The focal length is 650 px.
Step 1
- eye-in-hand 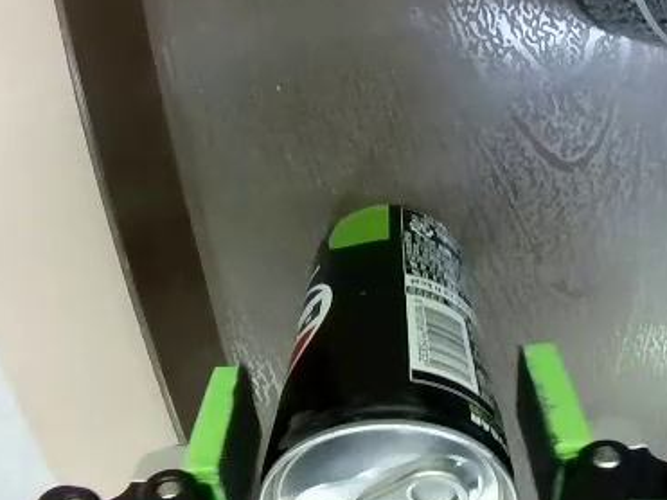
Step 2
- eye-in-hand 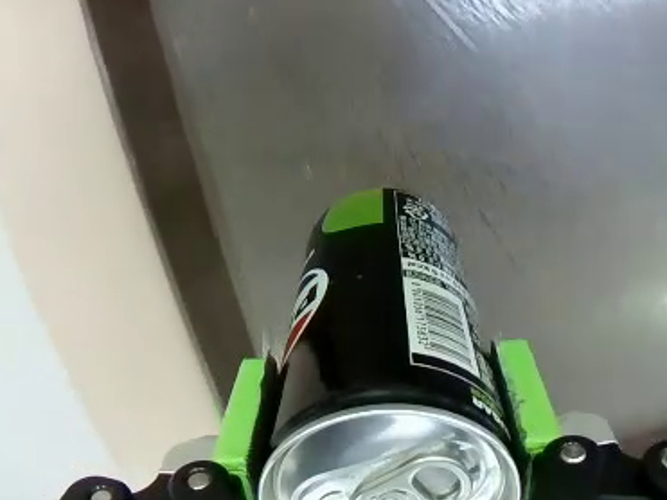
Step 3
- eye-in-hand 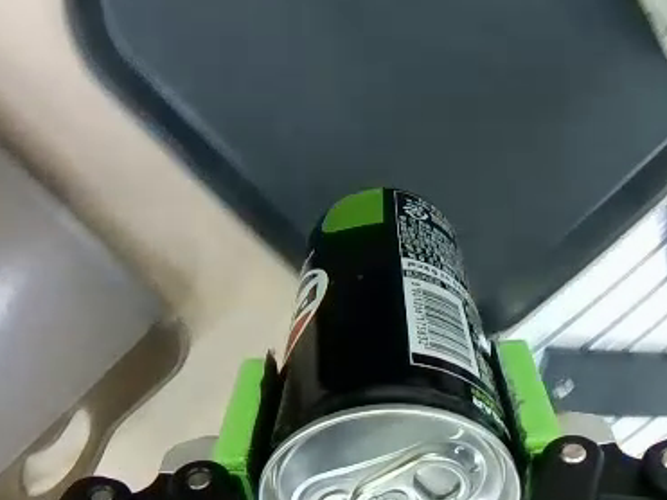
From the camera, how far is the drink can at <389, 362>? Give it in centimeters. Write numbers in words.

Twelve centimetres.

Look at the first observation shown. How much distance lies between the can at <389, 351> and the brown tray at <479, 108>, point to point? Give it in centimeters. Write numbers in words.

Ten centimetres.

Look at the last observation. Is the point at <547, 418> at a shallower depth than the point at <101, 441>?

Yep.

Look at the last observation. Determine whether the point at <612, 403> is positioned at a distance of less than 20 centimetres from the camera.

Nope.

